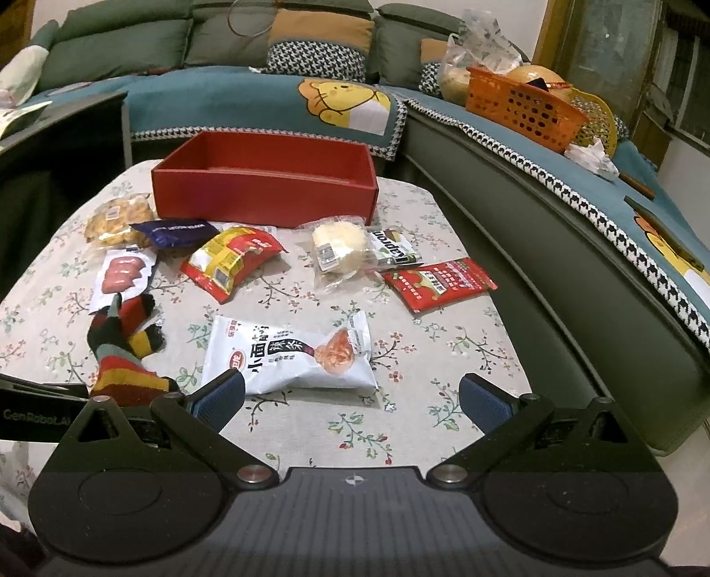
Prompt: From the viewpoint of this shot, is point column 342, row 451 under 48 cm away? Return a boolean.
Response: True

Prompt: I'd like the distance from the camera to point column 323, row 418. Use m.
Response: 0.230 m.

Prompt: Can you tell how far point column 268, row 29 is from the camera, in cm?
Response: 90.4 cm.

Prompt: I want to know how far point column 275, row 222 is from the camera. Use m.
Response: 0.392 m.

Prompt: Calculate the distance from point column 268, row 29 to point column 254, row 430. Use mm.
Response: 1322 mm.

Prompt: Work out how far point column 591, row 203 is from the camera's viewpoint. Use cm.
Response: 31.7 cm.

